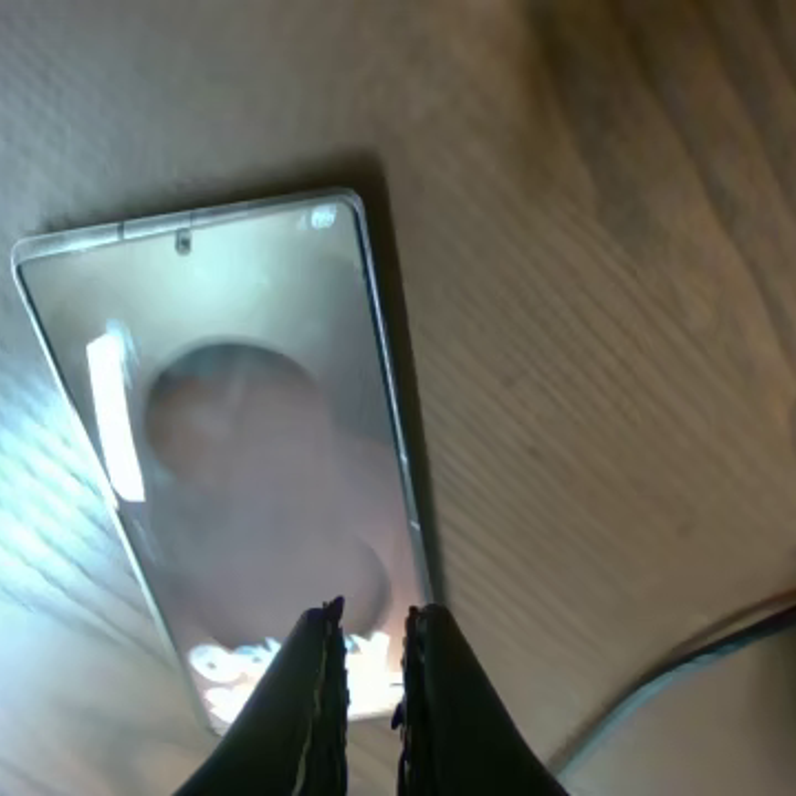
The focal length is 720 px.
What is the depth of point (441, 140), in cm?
15.4
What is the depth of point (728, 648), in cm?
22.6
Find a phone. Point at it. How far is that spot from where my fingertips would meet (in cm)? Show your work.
Where the fingertips would meet: pixel (352, 652), depth ~ 9.5 cm
Phone: pixel (208, 310), depth ~ 16.1 cm
Forward = object depth - fingertip depth = 16.1 - 9.5 = 6.6 cm
Right of the fingertips ~ -3.3 cm
Down from the fingertips ~ -5.3 cm
Distance = sqrt(forward**2 + right**2 + down**2) = sqrt(6.6**2 + (-3.3)**2 + (-5.3)**2) = 9.1 cm
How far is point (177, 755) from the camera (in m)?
0.245
